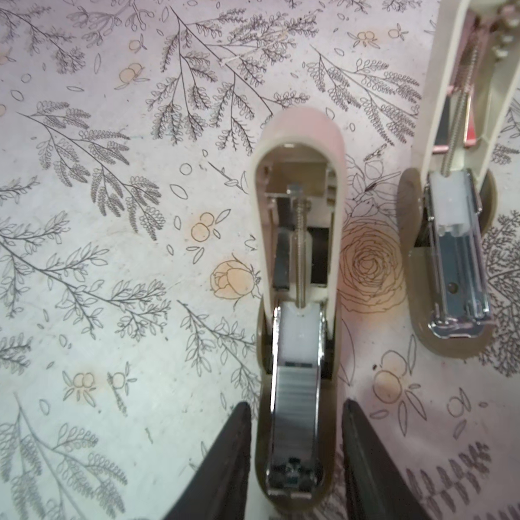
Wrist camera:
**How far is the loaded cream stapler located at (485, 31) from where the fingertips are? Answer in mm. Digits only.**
118

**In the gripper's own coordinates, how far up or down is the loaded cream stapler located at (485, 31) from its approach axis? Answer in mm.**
102 up

